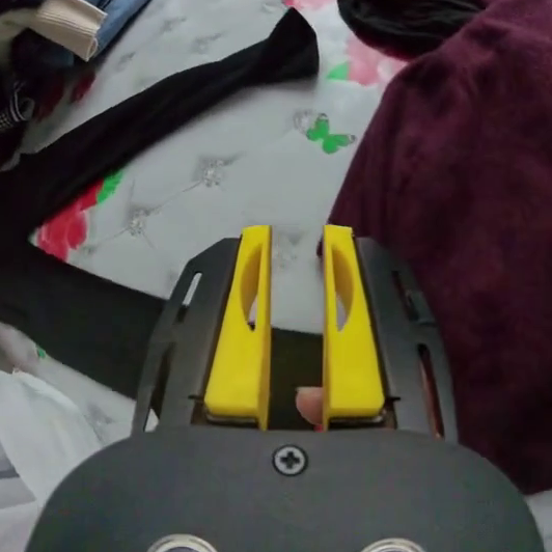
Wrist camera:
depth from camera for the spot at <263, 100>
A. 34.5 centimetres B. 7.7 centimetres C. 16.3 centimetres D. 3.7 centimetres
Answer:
A. 34.5 centimetres
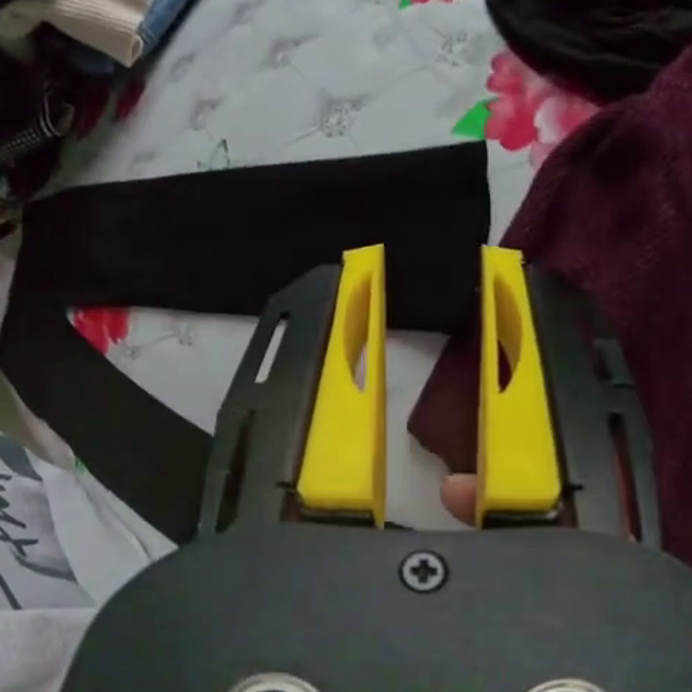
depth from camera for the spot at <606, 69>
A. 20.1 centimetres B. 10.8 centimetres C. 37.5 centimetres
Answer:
A. 20.1 centimetres
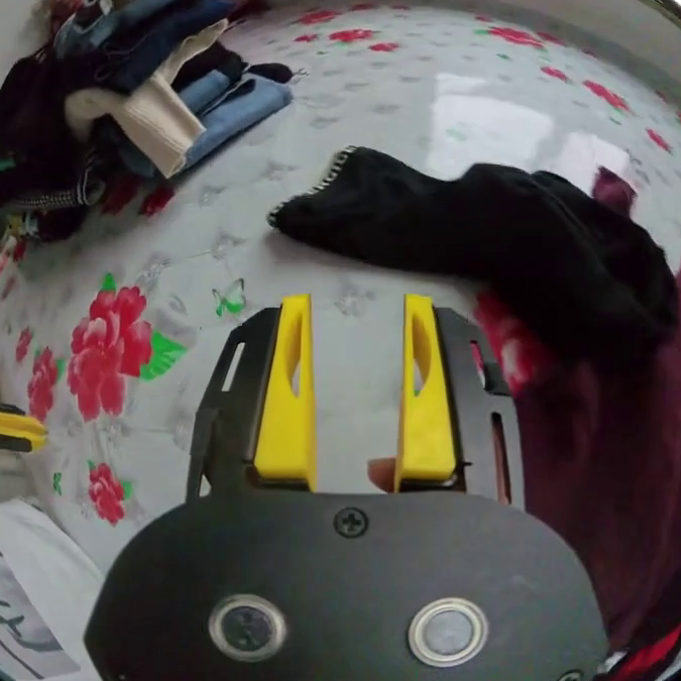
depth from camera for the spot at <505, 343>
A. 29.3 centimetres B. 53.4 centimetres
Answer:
A. 29.3 centimetres
